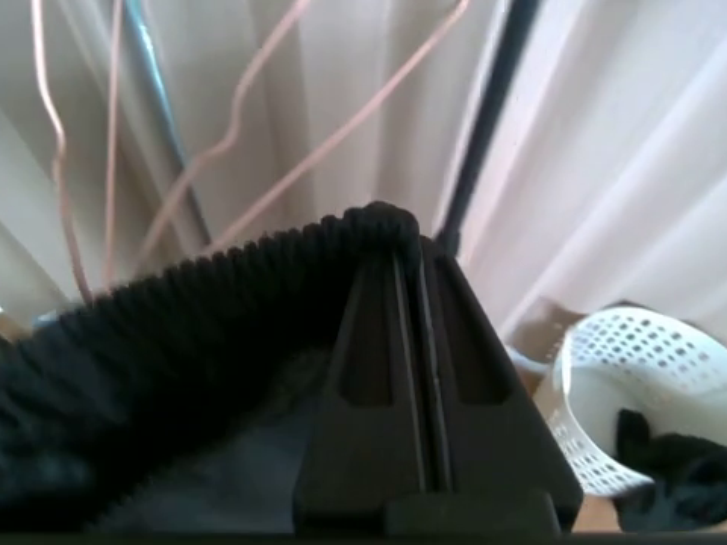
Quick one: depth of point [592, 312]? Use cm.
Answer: 107.0 cm
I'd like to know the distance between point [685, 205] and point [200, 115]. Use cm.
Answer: 72.1 cm
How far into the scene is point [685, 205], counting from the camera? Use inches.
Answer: 29.2 in
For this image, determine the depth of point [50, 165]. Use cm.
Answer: 75.0 cm
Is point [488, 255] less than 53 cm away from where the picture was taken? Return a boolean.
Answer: False
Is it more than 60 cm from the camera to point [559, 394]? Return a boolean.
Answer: True
